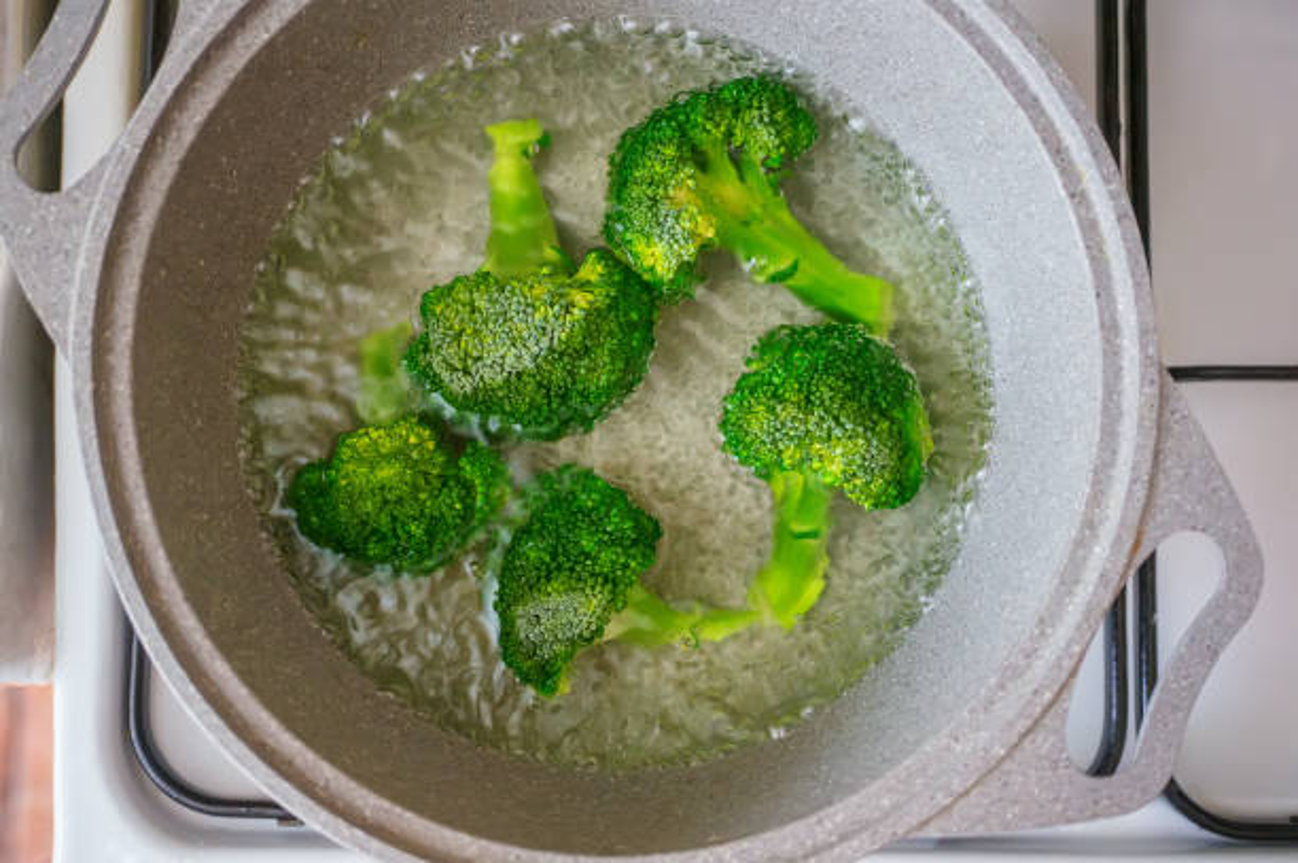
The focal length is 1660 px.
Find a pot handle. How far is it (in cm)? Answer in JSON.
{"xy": [1178, 683], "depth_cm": 40.0}
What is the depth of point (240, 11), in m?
0.402
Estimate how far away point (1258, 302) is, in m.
0.472
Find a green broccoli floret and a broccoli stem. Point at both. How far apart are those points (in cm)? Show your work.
Green broccoli floret: pixel (533, 316), depth ≈ 43.7 cm
Broccoli stem: pixel (787, 244), depth ≈ 46.1 cm
Difference in the image plane ≈ 7.2 cm
Depth difference = 46.1 - 43.7 = 2.4 cm
Total distance = √(difference in the image plane² + depth difference²) = √(7.2² + 2.4²) = 7.6 cm
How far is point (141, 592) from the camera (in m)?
0.395
